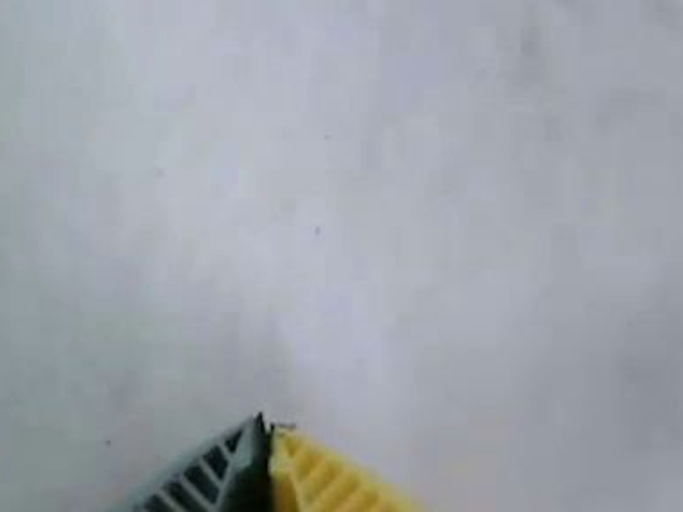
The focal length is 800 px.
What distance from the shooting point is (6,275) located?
0.530ft

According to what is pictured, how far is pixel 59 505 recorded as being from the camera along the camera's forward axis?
0.150 meters

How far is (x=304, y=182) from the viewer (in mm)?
162

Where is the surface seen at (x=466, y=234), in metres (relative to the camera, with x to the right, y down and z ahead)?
(0.024, -0.004, 0.157)

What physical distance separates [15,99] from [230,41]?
0.153 feet

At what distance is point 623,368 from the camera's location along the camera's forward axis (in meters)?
0.149

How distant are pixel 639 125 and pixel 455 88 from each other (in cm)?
3.6

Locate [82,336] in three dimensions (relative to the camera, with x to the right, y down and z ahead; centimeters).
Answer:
(-5.1, 1.6, 15.8)

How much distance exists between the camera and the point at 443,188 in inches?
6.28

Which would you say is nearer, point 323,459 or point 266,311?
point 323,459

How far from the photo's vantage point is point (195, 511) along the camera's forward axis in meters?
0.102

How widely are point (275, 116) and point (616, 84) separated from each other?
2.63 inches

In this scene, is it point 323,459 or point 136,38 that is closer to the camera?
point 323,459

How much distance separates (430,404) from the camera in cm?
15.1

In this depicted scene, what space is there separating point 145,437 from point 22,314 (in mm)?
35

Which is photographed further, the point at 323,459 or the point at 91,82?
the point at 91,82

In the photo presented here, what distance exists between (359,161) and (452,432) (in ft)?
0.184

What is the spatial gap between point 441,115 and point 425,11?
0.87 inches

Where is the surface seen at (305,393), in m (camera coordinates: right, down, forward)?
(-0.007, 0.026, 0.152)

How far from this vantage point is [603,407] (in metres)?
0.148

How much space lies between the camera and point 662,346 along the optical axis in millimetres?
149
